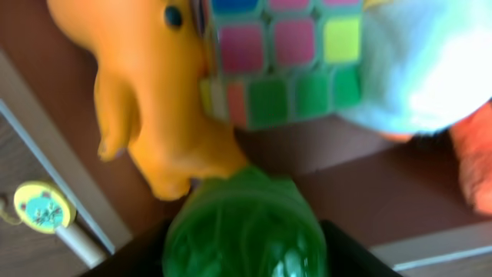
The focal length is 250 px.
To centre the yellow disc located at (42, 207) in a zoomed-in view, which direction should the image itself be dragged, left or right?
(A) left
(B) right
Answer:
B
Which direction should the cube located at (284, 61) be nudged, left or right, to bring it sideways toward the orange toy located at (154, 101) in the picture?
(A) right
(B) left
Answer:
B
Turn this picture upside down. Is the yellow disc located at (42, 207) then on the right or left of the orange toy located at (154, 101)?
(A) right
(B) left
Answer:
A
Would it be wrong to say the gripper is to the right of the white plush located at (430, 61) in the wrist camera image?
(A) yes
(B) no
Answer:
A
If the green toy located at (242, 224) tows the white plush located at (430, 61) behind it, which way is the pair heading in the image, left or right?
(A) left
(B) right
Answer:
A
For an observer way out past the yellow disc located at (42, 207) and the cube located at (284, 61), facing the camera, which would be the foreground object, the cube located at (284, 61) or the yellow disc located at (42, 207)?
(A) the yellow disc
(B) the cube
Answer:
A
